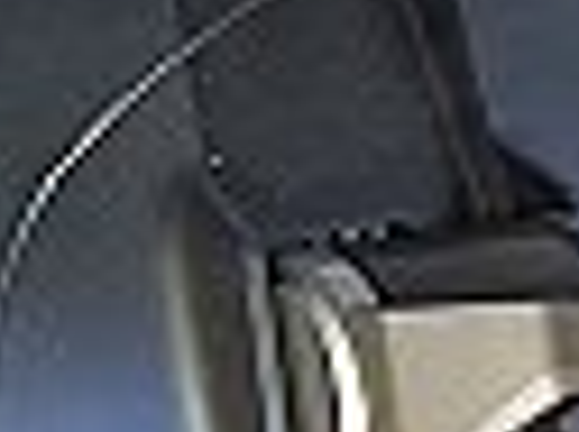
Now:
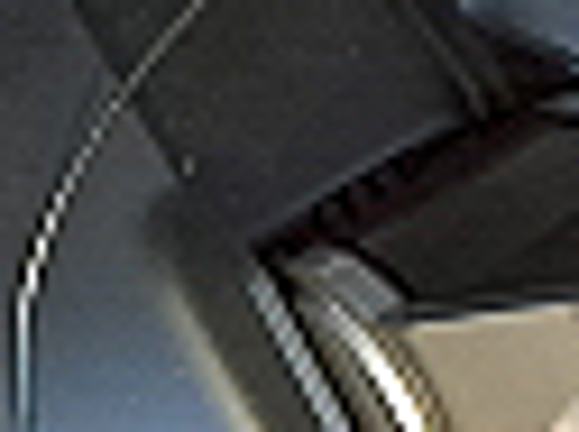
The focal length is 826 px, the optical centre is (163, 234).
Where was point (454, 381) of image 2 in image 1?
[409, 370]
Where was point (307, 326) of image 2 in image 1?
[283, 312]
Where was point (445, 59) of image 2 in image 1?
[463, 163]
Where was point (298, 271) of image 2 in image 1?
[292, 263]
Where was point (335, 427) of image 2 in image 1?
[275, 412]
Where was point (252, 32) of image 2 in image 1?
[308, 75]
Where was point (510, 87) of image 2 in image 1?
[512, 202]
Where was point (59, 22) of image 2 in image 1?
out of view
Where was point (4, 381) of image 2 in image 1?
out of view
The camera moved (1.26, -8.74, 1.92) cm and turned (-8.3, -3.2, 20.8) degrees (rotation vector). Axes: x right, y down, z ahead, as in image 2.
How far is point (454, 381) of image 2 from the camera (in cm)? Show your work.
Match in image 1: (409, 370)
Lens distortion: small
With the camera's turn undone = (409, 370) rotated by (8.3, 3.2, -20.8) degrees = (469, 148)
Parallax in y = 148 - 381 = -233 px
Pixels from centre = 148 - 234 = -86 px
Depth = (focal length * move down - pixels from centre * move ahead) / parallax = (826 * (-8.74) - (-86) * 1.92) / (-233) = (-7219.24 - (-165.12)) / (-233) = -7054.12 / (-233) = 30.3 cm
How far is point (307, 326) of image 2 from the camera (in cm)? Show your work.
Match in image 1: (283, 312)
Lens distortion: small
With the camera's turn undone = (283, 312) rotated by (8.3, 3.2, -20.8) degrees = (328, 138)
Parallax in y = 138 - 326 = -188 px
Pixels from centre = 138 - 234 = -96 px
Depth = (focal length * move down - pixels from centre * move ahead) / parallax = (826 * (-8.74) - (-96) * 1.92) / (-188) = (-7219.24 - (-184.32)) / (-188) = -7034.92 / (-188) = 37.4 cm
